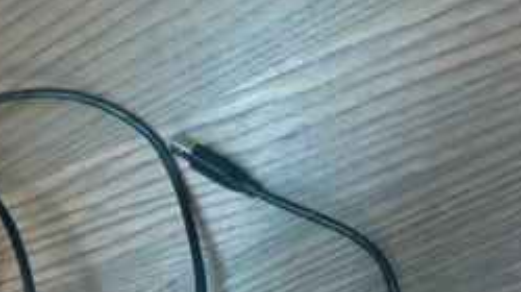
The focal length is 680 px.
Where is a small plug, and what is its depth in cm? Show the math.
Pixel: (205, 159)
Edge pixels: (171, 142), (259, 191)
Size in the image = sqrt((259 - 171)**2 + (191 - 142)**2) = 101 px
Physical size ~ 5.0 cm
Distance = focal length * physical size / size in the image = 680 * 5.0 / 101 = 33.7 cm
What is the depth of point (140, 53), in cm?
34.1
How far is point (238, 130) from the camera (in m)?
0.332
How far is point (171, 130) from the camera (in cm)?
33.9
